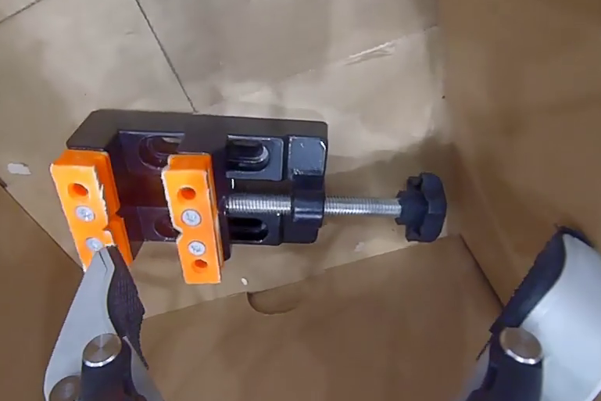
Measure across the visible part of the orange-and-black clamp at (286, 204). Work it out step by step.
True span ≈ 15.7 cm
Edges: (57, 190), (445, 214)
Span in pixels = √((445 − 57)² + (214 − 190)²) = 389 px
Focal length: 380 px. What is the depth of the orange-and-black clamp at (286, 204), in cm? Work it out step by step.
Depth = focal length × true span ÷ span in pixels = 380 × 15.7 ÷ 389 = 15.3 cm
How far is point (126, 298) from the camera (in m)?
0.103
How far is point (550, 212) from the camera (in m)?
0.106
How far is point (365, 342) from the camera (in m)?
0.185
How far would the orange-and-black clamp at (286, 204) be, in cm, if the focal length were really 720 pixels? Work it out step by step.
Depth = focal length × true span ÷ span in pixels = 720 × 15.7 ÷ 389 = 29.1 cm
